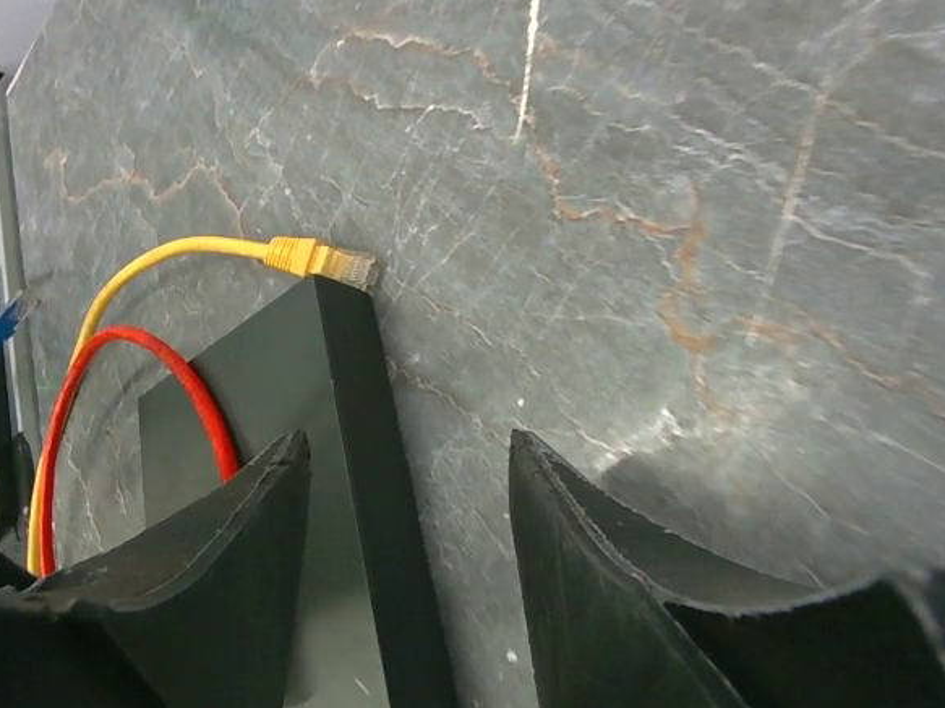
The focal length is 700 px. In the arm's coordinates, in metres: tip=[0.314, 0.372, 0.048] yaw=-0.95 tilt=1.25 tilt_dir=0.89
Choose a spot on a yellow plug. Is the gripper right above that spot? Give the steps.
Yellow plug: pixel (300, 256)
Going straight down, the gripper lands at: (510, 465)
Offset right in the image ≈ -0.069 m
Offset up in the image ≈ 0.073 m
Image right, in the arm's axes = (cos(yaw), sin(yaw)) = (cos(-0.95), sin(-0.95)) = (0.582, -0.813)
Image up, in the arm's axes = (-sin(yaw), cos(yaw)) = (0.813, 0.582)
Move = offset right × image right + offset up × image up = -0.069 × (0.582, -0.813) + 0.073 × (0.813, 0.582) = (0.019, 0.099) m
Target = tip + move = (0.314, 0.372) + (0.019, 0.099) = (0.333, 0.471) m
Distance to move = √(0.019² + 0.099²) = 0.101 m
Lined up (within 0.02 m)? 0.101 ≥ 0.02, so no
